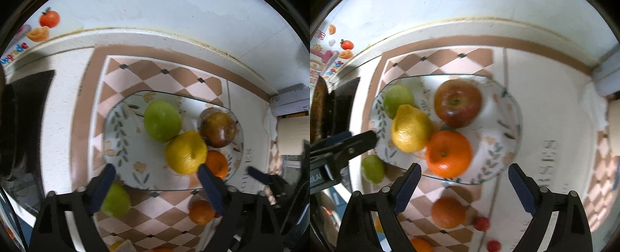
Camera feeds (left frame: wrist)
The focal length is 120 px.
Is the green apple seen at [161, 121] more than 40 millimeters in width?
Answer:
yes
please estimate depth for the red apple seen at [218, 128]
Answer:
I'd estimate 162 millimeters.
Find the depth of the green apple seen at [161, 121].
Answer:
Estimated at 154 millimeters.
